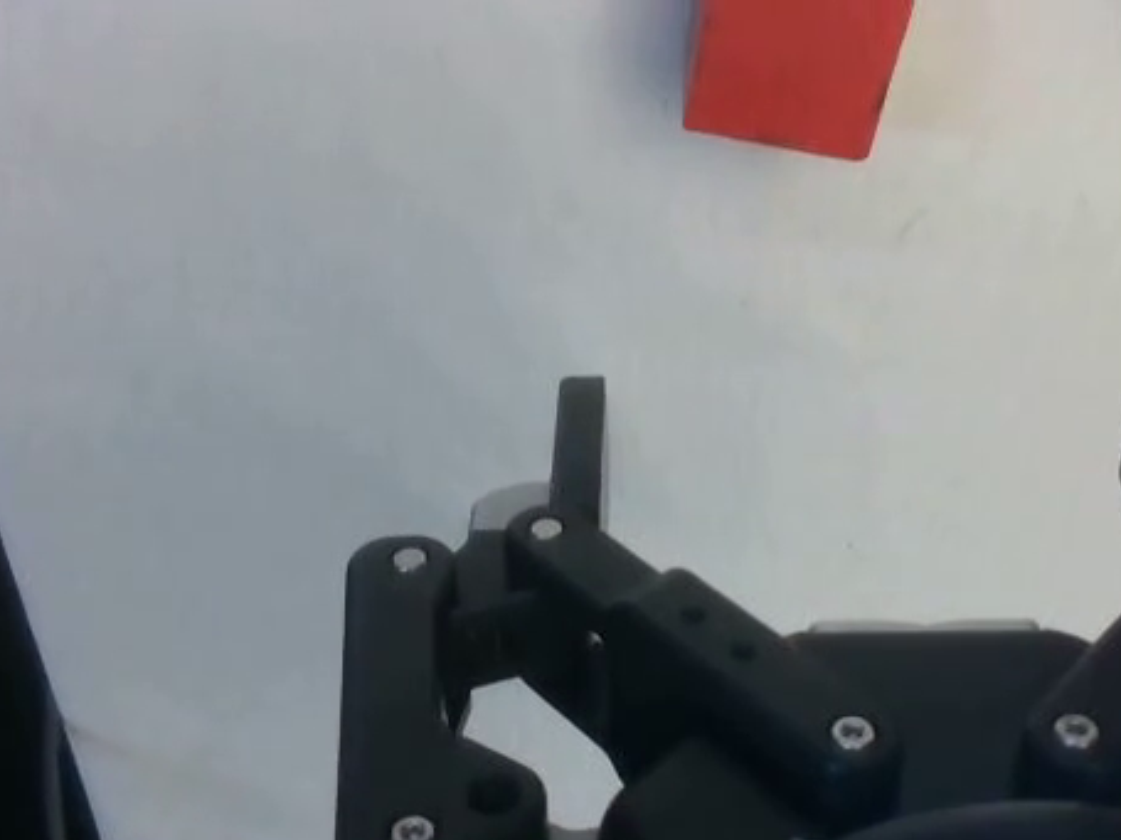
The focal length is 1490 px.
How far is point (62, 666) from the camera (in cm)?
58.8
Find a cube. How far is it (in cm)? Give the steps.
Location: (799, 72)
Edges: (691, 58), (889, 81)
Apparent span = √((889 - 691)² + (81 - 58)²) = 199 px
True span ≈ 4.9 cm
Distance = focal length × true span / apparent span = 1490 × 4.9 / 199 = 36.7 cm
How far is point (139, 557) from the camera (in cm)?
54.9
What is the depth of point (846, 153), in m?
0.387
